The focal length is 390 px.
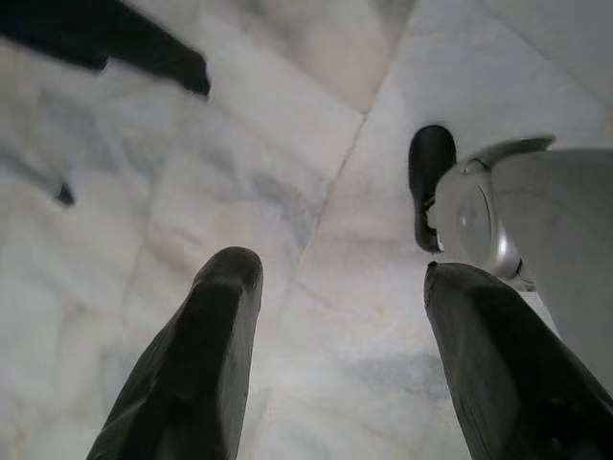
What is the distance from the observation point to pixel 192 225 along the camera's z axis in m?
0.699

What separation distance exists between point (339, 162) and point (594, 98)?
0.386 meters

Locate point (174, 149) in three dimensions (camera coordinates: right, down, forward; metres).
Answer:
(-0.236, -0.138, 0.677)

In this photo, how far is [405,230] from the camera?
0.643 metres

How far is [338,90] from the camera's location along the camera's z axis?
618 mm

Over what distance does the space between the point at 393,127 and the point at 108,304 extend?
24.94 inches

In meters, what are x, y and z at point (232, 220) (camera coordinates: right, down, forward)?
(-0.138, -0.015, 0.685)

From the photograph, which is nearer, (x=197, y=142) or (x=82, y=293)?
(x=197, y=142)

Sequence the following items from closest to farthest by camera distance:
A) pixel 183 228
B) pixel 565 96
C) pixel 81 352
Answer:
pixel 565 96 < pixel 183 228 < pixel 81 352

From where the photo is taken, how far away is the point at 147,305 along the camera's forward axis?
2.456 feet

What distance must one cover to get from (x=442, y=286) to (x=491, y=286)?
1.5 centimetres

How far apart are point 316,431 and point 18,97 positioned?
835mm

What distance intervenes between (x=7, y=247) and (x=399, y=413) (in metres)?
0.846

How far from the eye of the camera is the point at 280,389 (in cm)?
73.0

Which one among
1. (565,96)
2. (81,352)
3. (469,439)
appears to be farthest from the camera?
(81,352)

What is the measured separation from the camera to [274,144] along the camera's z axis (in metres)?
0.649

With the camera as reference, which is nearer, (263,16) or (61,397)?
(263,16)

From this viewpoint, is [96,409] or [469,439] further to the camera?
[96,409]

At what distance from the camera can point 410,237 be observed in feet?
2.113

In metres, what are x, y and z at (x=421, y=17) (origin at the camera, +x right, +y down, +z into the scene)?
(0.166, -0.317, 0.581)

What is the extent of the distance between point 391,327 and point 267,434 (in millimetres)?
326

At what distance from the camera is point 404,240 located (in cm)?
64.6

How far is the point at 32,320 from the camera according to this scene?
0.823 meters
